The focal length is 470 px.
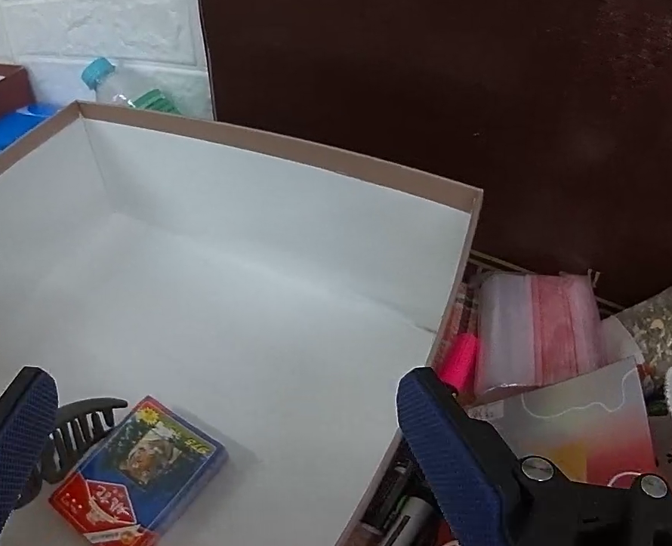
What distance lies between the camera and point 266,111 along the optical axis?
1.106 feet

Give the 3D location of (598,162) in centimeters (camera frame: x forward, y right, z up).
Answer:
(25.3, 16.9, 6.3)

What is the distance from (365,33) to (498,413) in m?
0.233

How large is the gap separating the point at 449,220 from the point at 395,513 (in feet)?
0.502

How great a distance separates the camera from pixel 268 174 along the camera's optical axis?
0.897 ft

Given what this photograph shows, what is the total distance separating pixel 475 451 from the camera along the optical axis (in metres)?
0.083

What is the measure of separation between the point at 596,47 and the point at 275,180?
0.211m

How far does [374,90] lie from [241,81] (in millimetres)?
106

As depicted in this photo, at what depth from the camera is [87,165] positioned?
32.5 centimetres

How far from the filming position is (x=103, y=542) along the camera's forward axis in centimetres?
18.4

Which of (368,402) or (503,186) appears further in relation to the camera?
(503,186)

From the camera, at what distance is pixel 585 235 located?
0.948 ft

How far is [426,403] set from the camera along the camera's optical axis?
101mm

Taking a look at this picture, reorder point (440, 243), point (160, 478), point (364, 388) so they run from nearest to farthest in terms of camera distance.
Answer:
point (160, 478) < point (440, 243) < point (364, 388)

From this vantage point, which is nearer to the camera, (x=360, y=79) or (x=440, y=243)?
(x=440, y=243)

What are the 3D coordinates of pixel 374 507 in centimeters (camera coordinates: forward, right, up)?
(22.0, 2.5, -12.0)

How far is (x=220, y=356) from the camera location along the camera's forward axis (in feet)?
0.943

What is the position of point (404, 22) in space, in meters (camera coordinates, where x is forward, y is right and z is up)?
(0.251, 0.048, 0.148)

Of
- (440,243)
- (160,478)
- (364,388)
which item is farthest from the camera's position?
(364,388)

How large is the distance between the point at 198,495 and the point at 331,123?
258 mm

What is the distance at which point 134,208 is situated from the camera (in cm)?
35.5

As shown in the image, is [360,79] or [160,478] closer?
[160,478]

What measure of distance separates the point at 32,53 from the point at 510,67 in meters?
0.493
